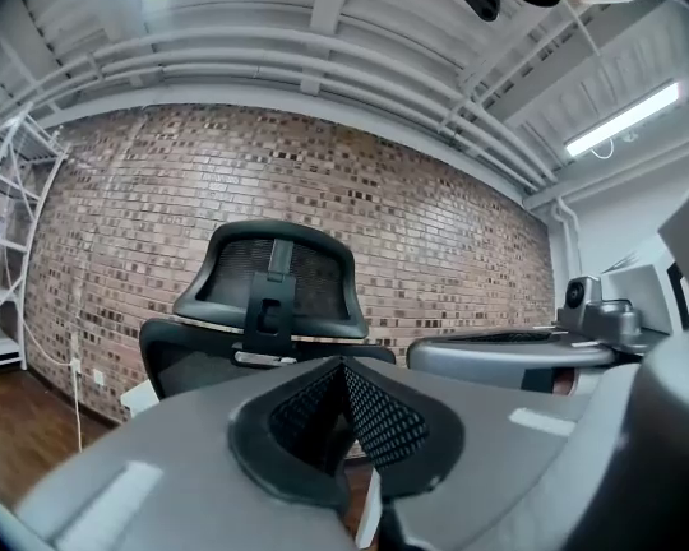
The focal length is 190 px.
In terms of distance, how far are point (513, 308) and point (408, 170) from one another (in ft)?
5.425

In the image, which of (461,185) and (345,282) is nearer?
(345,282)

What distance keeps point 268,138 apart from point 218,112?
0.477 meters

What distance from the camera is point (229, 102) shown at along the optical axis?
3.209 ft

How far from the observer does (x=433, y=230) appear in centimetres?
132.1

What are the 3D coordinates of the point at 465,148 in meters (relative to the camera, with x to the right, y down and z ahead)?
(1.219, -1.268, 1.521)

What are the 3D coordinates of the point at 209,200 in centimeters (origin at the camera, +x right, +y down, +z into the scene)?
(-77.1, -42.1, 92.2)

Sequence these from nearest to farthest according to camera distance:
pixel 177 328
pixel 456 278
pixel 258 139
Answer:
1. pixel 177 328
2. pixel 258 139
3. pixel 456 278

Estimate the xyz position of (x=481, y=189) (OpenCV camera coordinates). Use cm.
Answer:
(138.4, -85.5, 158.7)

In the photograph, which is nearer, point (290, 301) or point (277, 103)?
point (290, 301)

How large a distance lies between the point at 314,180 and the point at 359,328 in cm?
105.9

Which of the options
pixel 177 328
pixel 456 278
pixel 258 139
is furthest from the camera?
pixel 456 278

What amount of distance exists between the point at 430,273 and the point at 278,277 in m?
1.221

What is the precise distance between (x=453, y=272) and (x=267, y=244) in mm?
1395

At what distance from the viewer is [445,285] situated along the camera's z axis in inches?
51.12

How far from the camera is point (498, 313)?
57.17 inches

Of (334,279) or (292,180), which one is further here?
(292,180)

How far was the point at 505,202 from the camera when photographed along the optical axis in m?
1.709

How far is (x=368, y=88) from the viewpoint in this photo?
1.046m

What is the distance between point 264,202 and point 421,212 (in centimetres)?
107.1

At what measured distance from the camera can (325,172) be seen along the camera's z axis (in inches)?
44.89

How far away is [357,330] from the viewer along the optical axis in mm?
336

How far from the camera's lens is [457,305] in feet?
4.303
